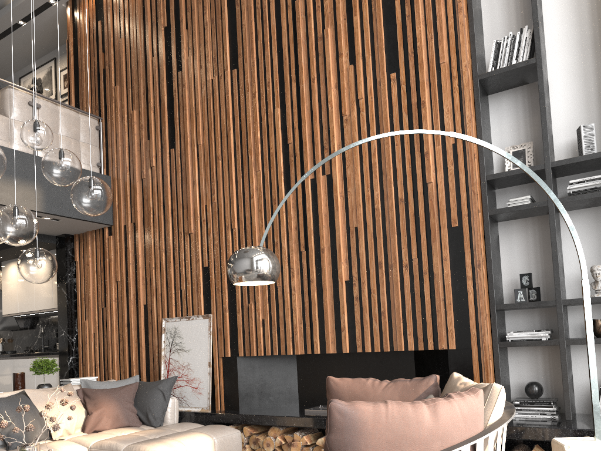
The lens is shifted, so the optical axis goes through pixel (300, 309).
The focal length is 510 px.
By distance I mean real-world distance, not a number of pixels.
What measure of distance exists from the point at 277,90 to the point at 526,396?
11.7 feet

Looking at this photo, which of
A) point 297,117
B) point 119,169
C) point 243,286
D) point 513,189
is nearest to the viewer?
point 513,189

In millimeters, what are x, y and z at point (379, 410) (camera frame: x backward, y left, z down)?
(-2122, -326, 419)

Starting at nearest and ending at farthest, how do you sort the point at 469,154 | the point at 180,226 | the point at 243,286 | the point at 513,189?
the point at 469,154, the point at 513,189, the point at 243,286, the point at 180,226

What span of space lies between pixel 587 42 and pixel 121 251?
5.05 meters

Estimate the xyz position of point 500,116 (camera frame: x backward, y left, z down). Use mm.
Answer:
(-4324, -1682, -1620)

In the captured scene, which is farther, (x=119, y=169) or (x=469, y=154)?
(x=119, y=169)

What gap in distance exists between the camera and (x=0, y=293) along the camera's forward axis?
25.7 feet

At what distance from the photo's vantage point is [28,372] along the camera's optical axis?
6.98 meters

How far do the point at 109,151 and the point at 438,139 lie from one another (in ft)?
13.5

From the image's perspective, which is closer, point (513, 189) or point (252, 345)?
point (513, 189)

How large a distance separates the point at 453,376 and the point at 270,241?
8.15 ft

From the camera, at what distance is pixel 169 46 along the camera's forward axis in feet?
19.0

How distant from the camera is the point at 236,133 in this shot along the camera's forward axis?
5.22 metres

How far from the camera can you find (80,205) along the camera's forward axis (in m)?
3.03

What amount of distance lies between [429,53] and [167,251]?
3302 millimetres

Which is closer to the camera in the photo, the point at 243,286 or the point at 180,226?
the point at 243,286

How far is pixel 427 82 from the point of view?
164 inches

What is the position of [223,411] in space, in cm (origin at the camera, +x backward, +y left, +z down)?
(-519, 77, 103)

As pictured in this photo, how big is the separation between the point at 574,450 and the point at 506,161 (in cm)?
244

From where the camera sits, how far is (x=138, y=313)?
592cm

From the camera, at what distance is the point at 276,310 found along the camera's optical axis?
493cm

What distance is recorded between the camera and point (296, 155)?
15.8 feet
